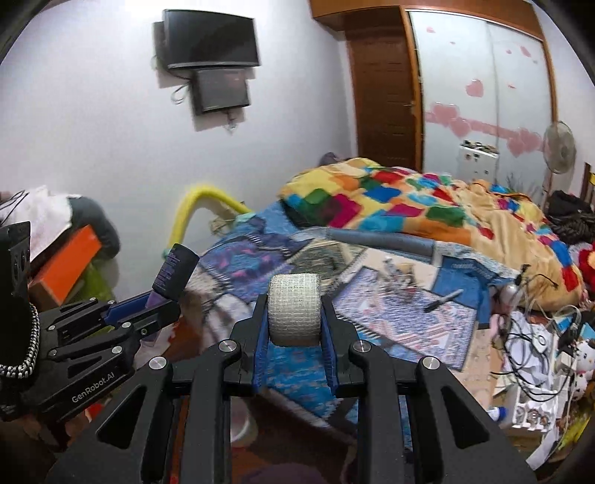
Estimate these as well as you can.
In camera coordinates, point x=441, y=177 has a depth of 42.3 in.
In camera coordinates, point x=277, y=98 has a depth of 62.7 in.
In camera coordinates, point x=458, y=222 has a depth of 23.7 in.
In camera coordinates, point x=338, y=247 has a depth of 26.6 in.
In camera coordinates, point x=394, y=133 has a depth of 95.0 in.
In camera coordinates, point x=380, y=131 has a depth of 99.3 in.
